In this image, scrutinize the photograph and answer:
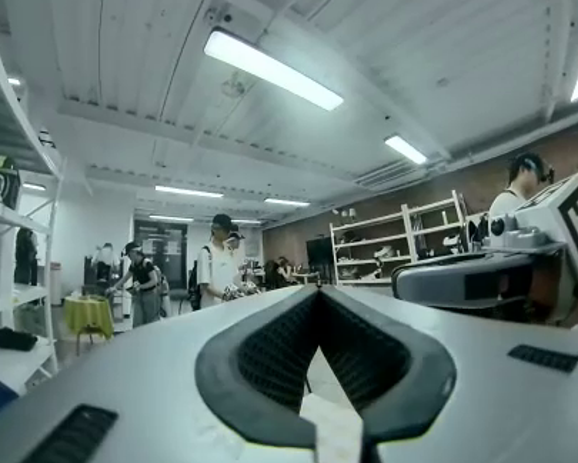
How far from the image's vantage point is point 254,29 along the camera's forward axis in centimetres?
119.7

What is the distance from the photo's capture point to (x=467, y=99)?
1843mm

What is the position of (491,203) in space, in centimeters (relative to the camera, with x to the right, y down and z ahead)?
(370.4, -32.7, 297.3)

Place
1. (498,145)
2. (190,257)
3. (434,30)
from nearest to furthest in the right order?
(434,30), (498,145), (190,257)

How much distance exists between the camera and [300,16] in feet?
3.537

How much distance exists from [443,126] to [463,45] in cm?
153.2

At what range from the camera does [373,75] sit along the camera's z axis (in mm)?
1629

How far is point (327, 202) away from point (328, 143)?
2.342 meters

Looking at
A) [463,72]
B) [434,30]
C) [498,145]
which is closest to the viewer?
[434,30]

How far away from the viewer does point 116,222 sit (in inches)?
181.18

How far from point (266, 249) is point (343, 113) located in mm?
4883

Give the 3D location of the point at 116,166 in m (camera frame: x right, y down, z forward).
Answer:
(-3.310, -1.059, 3.441)

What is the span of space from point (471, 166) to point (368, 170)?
6.968 feet

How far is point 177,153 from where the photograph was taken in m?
3.189

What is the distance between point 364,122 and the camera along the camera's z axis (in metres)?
2.489

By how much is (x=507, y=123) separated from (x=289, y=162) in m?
3.859

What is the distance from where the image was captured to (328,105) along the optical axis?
1.659 meters

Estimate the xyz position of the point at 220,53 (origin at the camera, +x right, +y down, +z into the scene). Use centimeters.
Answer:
(-48.6, -112.4, 108.2)

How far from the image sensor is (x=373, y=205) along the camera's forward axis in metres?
4.891

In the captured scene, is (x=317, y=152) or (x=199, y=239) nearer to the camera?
(x=317, y=152)

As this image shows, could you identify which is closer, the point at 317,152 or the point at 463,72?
the point at 463,72

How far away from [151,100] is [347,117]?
7.772 feet

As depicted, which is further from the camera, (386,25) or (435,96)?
(435,96)
